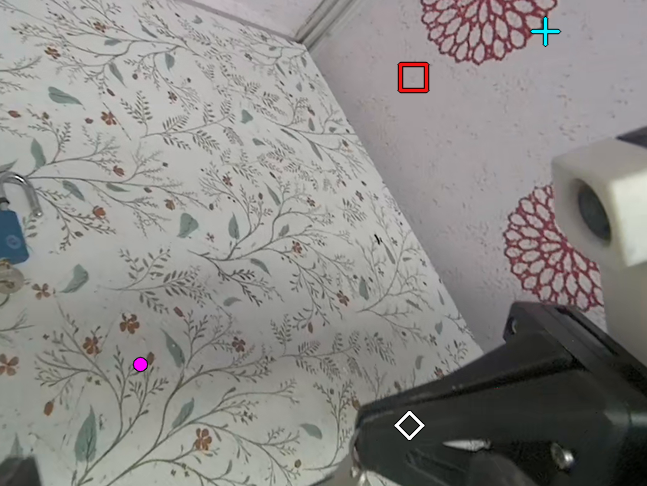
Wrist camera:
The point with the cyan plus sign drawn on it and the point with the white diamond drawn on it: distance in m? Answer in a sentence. Straight-line distance, the point with the cyan plus sign drawn on it to the point with the white diamond drawn on it: 0.726 m.
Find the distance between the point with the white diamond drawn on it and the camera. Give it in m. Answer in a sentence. From the lens, the point with the white diamond drawn on it is about 0.189 m away.
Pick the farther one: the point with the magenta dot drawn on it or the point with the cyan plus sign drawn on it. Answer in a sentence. Given the point with the magenta dot drawn on it and the point with the cyan plus sign drawn on it, the farther one from the lens is the point with the cyan plus sign drawn on it.
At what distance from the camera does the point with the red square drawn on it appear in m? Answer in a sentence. The image puts the point with the red square drawn on it at a depth of 0.874 m.
